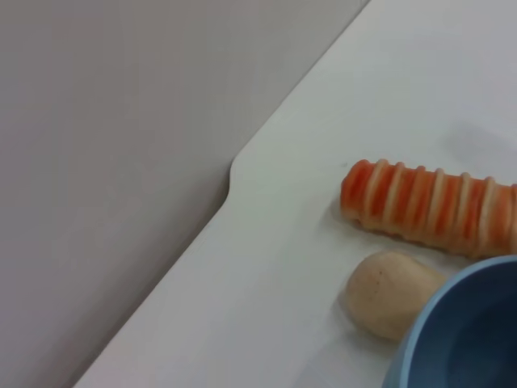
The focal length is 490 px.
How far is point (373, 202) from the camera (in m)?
0.372
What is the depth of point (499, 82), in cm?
49.8
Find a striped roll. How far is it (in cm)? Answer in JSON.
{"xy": [462, 214], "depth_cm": 35.1}
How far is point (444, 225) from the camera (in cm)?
35.3
